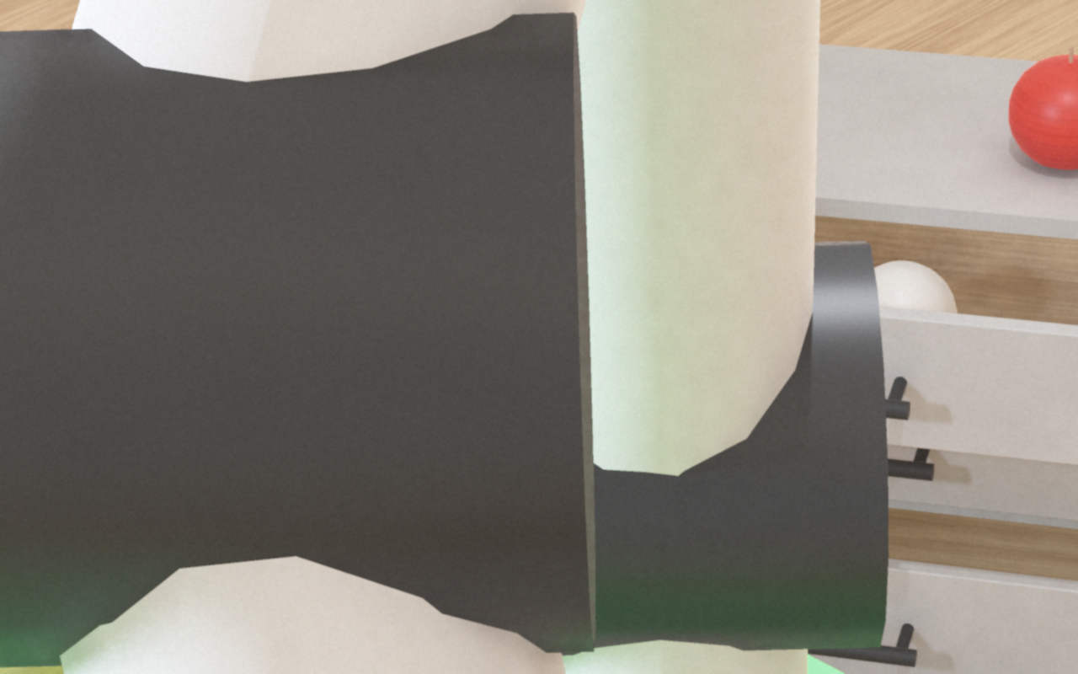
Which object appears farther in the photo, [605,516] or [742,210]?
[605,516]

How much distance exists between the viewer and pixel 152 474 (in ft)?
1.218

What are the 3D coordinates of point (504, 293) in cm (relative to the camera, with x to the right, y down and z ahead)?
(-0.4, -0.5, 36.7)

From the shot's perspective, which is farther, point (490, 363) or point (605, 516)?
point (605, 516)

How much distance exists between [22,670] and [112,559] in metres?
0.428

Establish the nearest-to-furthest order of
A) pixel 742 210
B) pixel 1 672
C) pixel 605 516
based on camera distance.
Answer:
1. pixel 742 210
2. pixel 605 516
3. pixel 1 672

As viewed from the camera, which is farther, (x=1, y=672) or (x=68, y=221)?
(x=1, y=672)

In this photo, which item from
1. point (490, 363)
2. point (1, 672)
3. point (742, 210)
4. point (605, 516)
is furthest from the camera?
point (1, 672)

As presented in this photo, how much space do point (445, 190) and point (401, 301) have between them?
0.045ft

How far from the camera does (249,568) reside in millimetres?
378

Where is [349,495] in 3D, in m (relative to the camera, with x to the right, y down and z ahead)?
(-0.022, 0.018, 0.371)

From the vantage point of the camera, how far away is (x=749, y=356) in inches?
23.04

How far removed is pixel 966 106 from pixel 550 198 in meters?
1.700

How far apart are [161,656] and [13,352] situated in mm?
41

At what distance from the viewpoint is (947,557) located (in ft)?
7.042

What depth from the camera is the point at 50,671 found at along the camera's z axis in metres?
0.798

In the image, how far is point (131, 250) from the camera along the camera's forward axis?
0.370 meters

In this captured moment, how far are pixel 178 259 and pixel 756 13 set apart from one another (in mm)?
183

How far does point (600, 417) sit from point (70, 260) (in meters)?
0.231

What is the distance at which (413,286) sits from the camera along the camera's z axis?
0.368 m

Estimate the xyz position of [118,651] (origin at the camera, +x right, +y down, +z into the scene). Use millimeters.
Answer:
(-50, 38, 385)

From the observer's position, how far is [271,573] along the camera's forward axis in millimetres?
378

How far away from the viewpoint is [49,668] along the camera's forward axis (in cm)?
79.8
